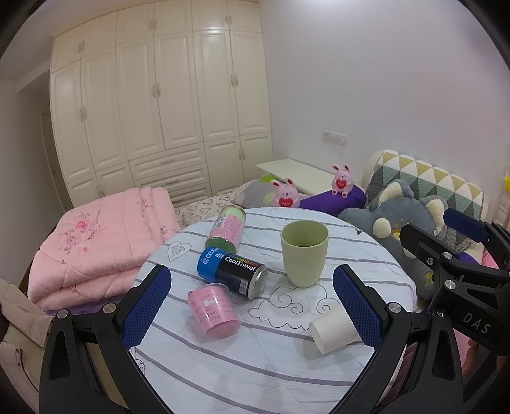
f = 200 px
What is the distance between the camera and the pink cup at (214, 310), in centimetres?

Approximately 23.4 centimetres.

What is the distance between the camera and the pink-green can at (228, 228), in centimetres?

Approximately 39.6 centimetres.

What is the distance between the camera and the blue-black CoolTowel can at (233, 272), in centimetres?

Approximately 29.7 centimetres.

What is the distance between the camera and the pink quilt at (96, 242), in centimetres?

Approximately 72.3 centimetres.

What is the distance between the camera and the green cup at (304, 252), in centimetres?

Approximately 27.0 centimetres.

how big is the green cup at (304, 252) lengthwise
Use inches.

close to 4.7 inches

